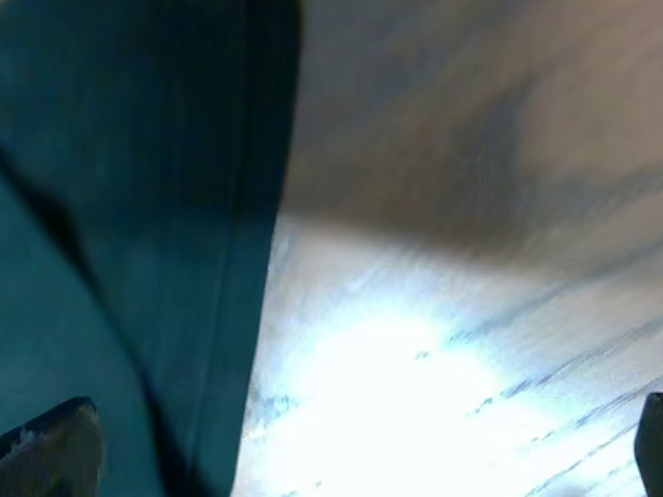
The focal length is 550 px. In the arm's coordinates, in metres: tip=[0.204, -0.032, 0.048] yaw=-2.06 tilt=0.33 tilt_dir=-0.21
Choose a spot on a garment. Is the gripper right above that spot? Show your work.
Garment: pixel (61, 141)
Going straight down, the gripper lands at: (385, 340)
Offset right in the image ≈ -0.094 m
Offset up in the image ≈ 0.056 m
Image right, in the arm's axes = (cos(yaw), sin(yaw)) = (cos(-2.06), sin(-2.06)) = (-0.470, -0.883)
Image up, in the arm's axes = (-sin(yaw), cos(yaw)) = (0.883, -0.470)
Move = offset right × image right + offset up × image up = -0.094 × (-0.470, -0.883) + 0.056 × (0.883, -0.470) = (0.094, 0.057) m
Goal = tip + move = (0.204, -0.032) + (0.094, 0.057) = (0.298, 0.025) m
Length of the move = √(0.094² + 0.057²) = 0.110 m
Lined up (within 0.02 m)? 0.110 ≥ 0.02, so no
